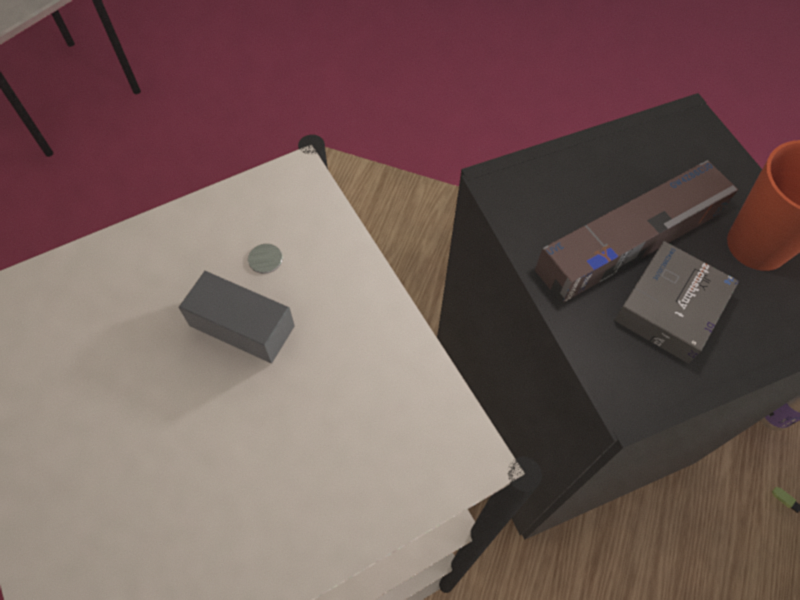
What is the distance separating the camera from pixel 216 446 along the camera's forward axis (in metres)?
0.395

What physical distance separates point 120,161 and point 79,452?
82.65 inches

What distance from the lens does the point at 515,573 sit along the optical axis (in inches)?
36.88

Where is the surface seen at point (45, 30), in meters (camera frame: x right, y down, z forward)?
(-1.360, -1.034, 2.570)

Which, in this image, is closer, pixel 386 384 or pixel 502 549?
pixel 386 384

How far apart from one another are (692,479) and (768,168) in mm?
594

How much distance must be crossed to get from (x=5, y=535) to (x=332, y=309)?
0.224m

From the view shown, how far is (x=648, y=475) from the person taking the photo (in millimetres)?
871

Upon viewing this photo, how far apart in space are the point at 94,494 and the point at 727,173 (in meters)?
0.648

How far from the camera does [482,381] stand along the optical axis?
873 millimetres

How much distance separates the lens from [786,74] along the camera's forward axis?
2512mm

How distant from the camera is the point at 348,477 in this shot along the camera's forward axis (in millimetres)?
387

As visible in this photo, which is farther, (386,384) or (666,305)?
(666,305)

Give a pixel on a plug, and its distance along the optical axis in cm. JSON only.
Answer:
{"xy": [786, 499], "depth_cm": 98.1}

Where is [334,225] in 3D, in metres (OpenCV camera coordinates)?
(-0.046, -0.052, 0.471)

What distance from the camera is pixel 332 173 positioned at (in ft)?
4.173

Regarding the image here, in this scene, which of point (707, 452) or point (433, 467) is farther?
point (707, 452)

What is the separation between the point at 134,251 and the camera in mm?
459
